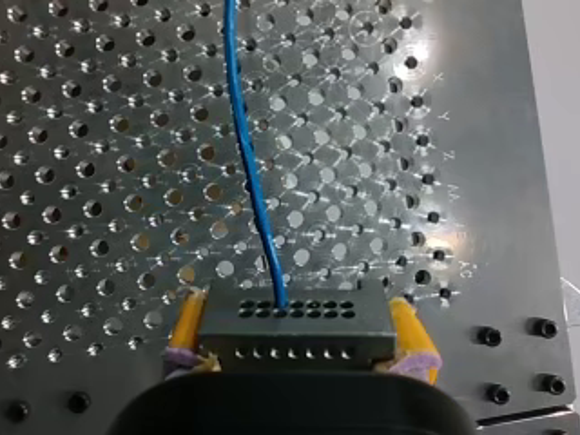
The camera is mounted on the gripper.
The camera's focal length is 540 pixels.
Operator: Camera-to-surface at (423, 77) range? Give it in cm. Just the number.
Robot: 28.2
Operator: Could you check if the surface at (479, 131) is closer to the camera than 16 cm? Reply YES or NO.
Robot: NO.
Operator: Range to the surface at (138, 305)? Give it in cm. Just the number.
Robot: 27.5
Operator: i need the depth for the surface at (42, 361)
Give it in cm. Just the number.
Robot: 27.3
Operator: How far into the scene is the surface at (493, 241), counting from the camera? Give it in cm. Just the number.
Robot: 28.3
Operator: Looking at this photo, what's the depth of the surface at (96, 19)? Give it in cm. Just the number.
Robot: 27.5
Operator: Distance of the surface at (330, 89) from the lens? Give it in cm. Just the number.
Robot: 28.0
